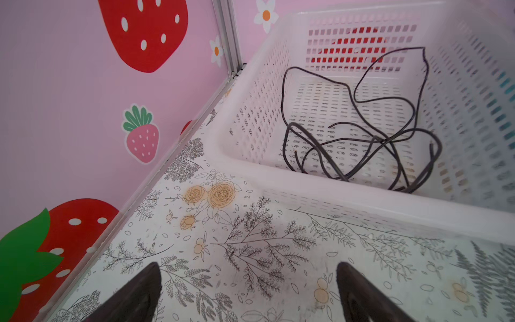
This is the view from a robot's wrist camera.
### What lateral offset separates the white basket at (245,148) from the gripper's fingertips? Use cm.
left: 0.3 centimeters

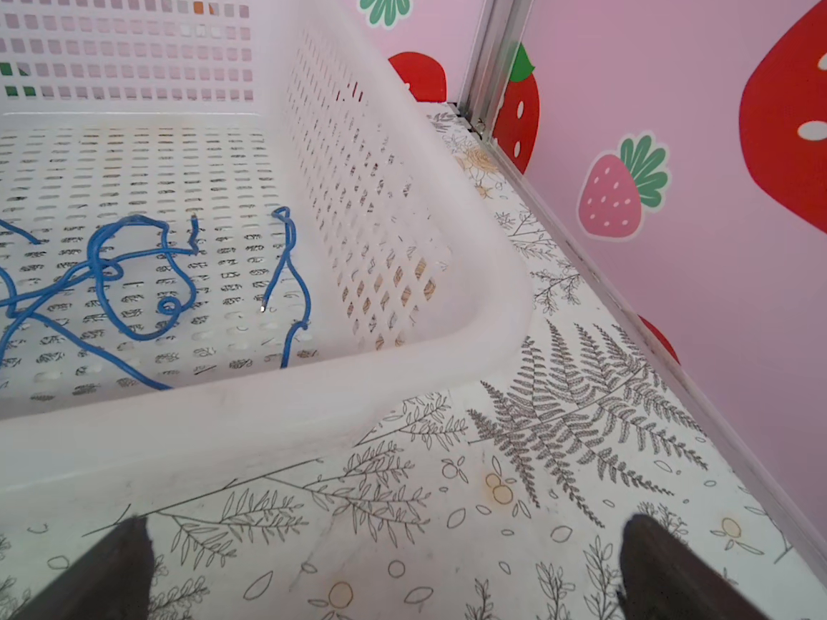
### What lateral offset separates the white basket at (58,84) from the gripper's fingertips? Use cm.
left: 22.4 centimeters

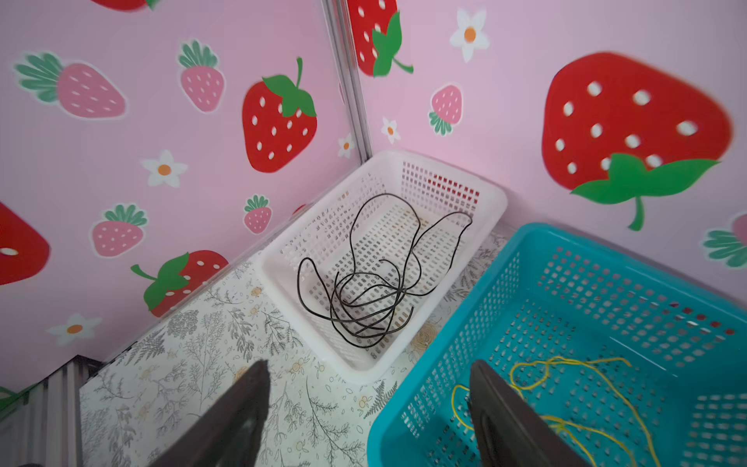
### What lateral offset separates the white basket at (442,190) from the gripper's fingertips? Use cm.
right: 14.2 centimeters

